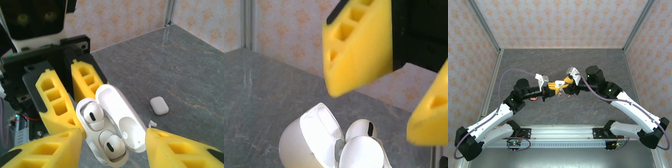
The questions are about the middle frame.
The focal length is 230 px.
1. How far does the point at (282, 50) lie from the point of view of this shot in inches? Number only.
34.1
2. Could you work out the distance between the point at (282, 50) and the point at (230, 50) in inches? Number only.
6.7
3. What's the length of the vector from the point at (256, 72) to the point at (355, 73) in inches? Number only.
25.5
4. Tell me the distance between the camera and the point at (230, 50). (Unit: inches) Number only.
32.1
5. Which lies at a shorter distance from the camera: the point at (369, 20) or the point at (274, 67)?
point at (369, 20)
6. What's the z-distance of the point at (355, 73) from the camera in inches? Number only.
4.9
